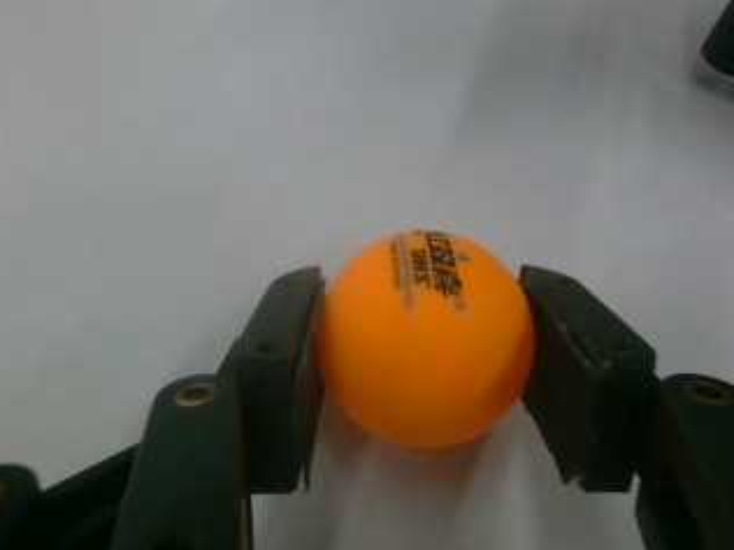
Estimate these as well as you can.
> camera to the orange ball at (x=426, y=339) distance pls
0.067 meters
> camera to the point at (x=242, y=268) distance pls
0.127 meters
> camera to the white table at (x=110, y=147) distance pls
0.145 meters
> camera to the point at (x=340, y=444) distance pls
0.104 meters
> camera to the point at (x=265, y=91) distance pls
0.165 meters
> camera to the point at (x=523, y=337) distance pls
0.075 meters
